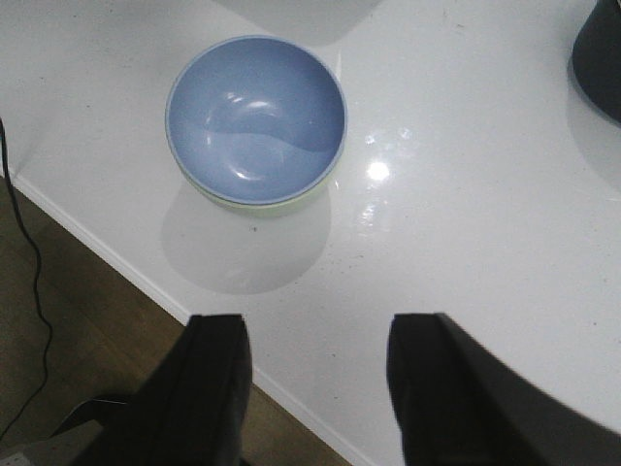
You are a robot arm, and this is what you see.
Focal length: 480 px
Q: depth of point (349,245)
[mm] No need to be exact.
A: 394
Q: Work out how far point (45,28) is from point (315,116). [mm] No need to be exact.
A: 317
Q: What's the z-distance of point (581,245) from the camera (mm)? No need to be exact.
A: 394
